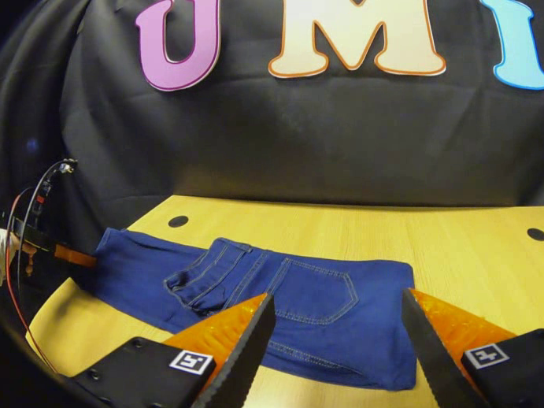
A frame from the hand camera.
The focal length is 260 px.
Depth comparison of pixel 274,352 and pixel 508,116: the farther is pixel 508,116.
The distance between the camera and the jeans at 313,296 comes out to 31.8 centimeters.
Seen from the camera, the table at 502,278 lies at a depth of 26.9 centimeters.
